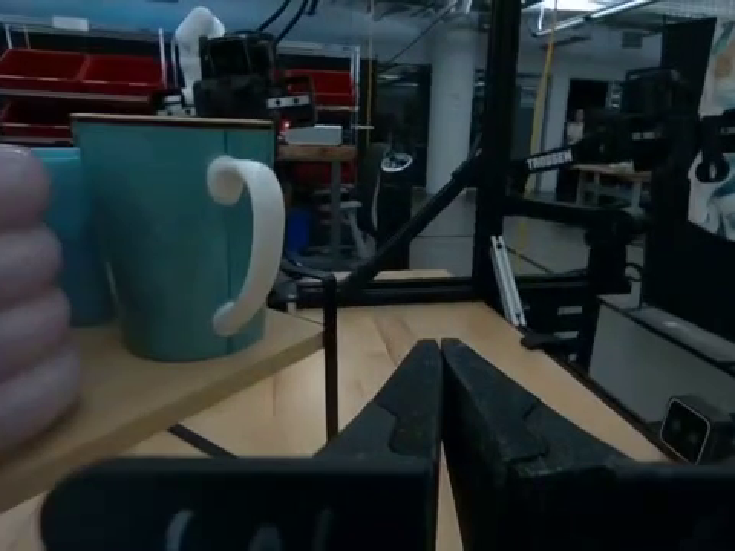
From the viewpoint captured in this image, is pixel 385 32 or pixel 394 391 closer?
pixel 394 391

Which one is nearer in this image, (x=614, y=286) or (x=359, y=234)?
(x=614, y=286)

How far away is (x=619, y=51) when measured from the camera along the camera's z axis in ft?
14.336

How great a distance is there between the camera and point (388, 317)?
2.376 ft

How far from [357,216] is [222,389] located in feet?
9.943

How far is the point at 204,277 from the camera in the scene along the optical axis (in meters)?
0.243

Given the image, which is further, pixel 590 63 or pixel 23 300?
pixel 590 63

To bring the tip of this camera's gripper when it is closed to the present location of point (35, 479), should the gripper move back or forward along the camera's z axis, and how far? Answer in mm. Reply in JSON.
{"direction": "forward", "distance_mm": 73}

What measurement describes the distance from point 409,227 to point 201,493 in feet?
2.402

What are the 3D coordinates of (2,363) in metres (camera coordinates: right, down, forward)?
(-0.122, 0.030, 0.173)

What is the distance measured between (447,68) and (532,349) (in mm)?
4782

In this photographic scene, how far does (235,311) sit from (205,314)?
0.74 inches

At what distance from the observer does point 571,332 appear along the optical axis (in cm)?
84.6

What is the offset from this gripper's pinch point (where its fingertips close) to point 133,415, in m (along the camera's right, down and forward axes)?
(-0.114, 0.038, 0.102)

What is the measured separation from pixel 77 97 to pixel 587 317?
396.2 centimetres

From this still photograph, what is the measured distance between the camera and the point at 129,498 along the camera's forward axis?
0.117 ft

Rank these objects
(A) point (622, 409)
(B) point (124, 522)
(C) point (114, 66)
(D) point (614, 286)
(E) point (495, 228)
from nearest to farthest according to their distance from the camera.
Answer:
(B) point (124, 522)
(A) point (622, 409)
(E) point (495, 228)
(D) point (614, 286)
(C) point (114, 66)

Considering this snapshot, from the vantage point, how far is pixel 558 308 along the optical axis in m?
0.826

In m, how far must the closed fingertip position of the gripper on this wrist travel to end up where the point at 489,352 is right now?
0.529

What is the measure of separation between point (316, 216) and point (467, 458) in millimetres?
3193

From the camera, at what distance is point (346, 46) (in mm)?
4625

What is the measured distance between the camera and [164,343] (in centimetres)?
25.3

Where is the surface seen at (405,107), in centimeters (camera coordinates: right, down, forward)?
(37.6, -165.8, 490.5)

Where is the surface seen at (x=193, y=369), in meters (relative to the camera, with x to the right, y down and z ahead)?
(-0.085, 0.046, 0.250)

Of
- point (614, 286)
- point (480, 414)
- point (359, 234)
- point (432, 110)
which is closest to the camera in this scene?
point (480, 414)

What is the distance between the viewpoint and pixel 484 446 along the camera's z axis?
7.0 centimetres

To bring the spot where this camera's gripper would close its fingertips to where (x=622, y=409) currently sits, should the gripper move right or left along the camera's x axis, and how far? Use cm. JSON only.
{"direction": "right", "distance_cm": 24.2}
